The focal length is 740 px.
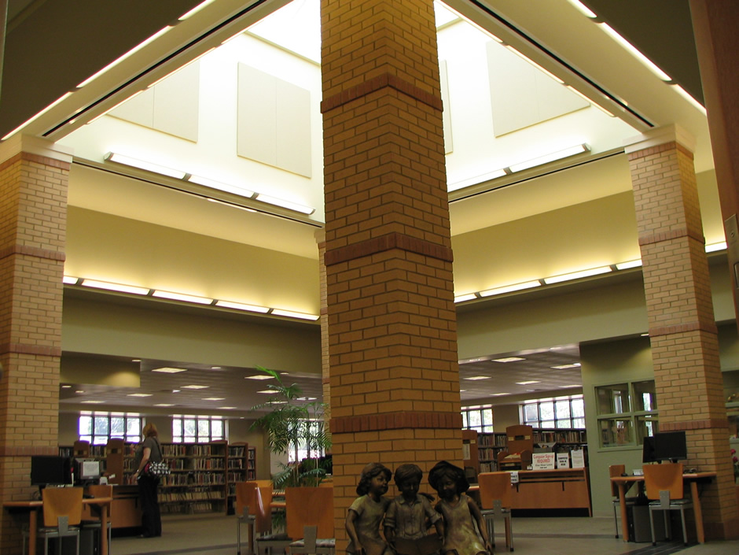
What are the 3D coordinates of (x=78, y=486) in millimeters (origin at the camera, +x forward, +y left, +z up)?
(9180, 3633, -2608)

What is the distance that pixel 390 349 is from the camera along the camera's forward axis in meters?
5.40

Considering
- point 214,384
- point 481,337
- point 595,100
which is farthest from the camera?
point 214,384

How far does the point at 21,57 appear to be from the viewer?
321 inches

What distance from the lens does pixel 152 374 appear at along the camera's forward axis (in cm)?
1709

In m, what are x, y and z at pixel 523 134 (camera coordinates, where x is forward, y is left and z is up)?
(12.02, -2.52, 2.34)

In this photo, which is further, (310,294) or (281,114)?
(310,294)

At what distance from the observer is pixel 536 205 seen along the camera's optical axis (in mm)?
13570

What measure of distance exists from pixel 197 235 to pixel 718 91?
1360 centimetres

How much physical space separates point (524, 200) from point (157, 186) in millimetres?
6369

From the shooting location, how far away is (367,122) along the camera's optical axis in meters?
5.91

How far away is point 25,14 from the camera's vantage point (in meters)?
8.13

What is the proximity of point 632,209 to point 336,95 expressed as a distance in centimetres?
837

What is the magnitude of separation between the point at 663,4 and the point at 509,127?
5.15m

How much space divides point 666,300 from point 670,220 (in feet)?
3.51

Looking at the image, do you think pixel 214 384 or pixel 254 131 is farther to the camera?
pixel 214 384

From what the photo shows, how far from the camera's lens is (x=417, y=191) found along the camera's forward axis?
5824 millimetres

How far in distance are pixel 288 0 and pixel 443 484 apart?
202 inches

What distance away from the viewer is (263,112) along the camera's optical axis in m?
13.0

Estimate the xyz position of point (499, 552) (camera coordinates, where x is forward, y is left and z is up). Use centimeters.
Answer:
(898, -159, -335)

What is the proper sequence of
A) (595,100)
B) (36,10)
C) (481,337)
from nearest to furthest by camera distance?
(36,10) → (595,100) → (481,337)

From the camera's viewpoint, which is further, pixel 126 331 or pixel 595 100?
pixel 126 331

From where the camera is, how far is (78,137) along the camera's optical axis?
10.7m
